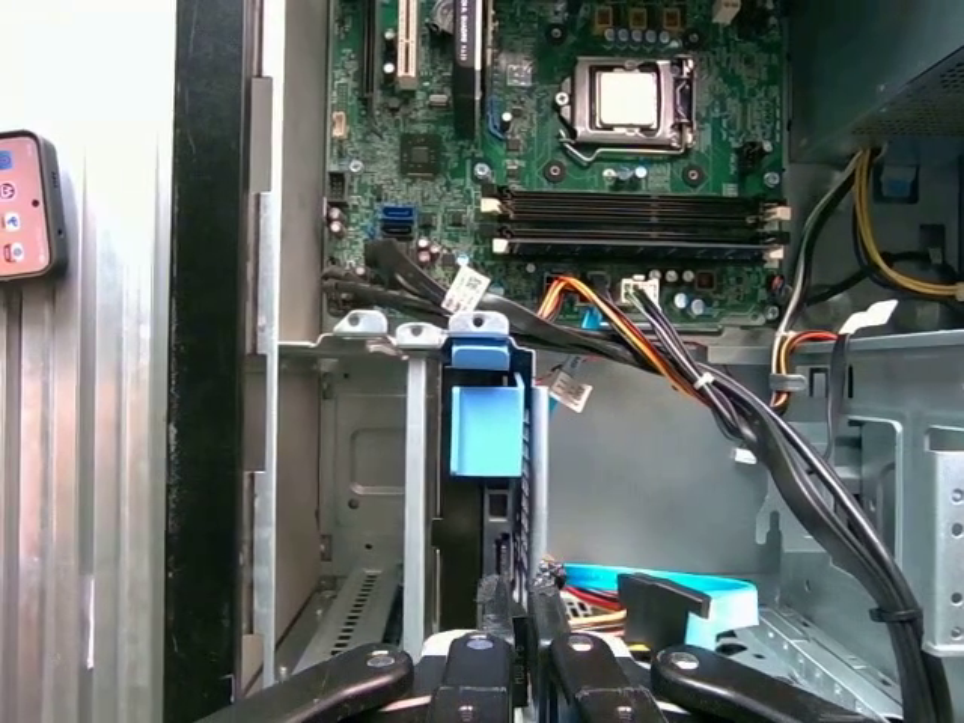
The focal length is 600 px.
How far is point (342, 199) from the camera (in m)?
0.30
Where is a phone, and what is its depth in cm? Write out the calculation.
Pixel: (32, 202)
Opposite edges: (33, 134), (33, 277)
Size in pixels = 277 - 134 = 143 px
Real size ≈ 7.6 cm
Depth = focal length · real size / size in pixels = 600 · 7.6 / 143 = 31.9 cm
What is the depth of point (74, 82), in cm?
32.4
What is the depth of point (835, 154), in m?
0.32
